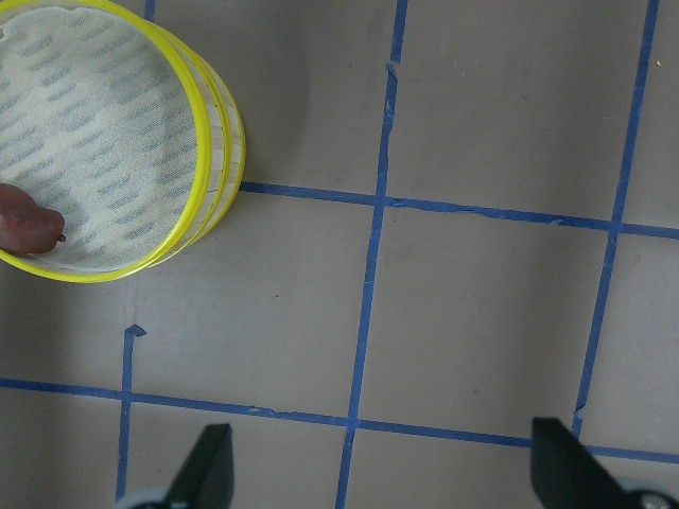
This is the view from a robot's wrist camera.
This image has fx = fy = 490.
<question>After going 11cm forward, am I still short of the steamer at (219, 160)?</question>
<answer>yes</answer>
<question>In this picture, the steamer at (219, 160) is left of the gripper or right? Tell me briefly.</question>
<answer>Looks like left.</answer>
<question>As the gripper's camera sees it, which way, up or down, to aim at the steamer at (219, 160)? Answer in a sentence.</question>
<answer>Move up in the image.</answer>
